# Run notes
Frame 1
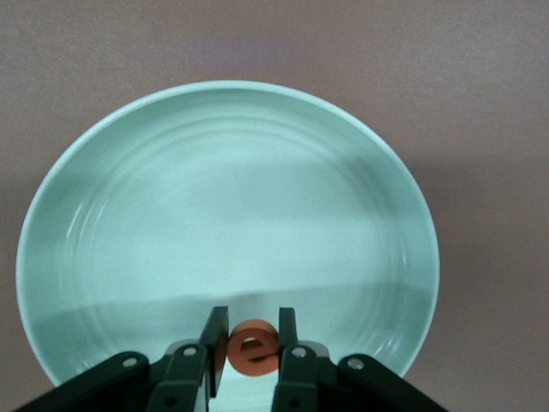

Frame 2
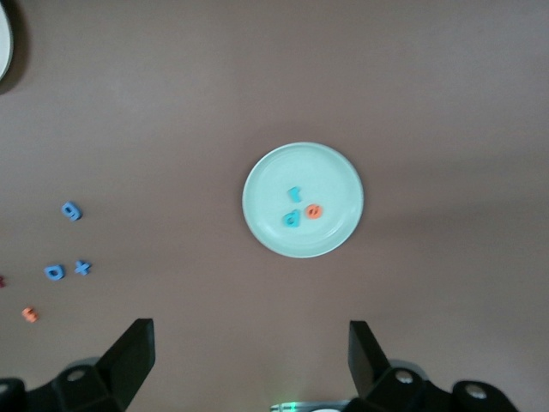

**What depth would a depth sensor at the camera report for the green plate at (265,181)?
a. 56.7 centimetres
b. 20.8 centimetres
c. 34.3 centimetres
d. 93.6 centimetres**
a

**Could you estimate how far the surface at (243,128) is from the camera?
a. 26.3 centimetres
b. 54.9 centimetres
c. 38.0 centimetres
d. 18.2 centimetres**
b

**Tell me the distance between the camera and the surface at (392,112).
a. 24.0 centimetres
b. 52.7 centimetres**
b

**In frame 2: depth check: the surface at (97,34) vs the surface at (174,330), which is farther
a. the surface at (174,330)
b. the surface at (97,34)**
a

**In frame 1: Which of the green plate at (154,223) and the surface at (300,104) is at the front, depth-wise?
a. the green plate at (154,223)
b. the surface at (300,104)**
b

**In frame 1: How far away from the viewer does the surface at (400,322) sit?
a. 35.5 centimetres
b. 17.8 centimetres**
b

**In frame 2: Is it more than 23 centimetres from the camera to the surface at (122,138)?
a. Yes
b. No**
a

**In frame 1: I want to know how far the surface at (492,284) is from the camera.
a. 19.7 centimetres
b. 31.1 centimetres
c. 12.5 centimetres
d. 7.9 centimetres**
a

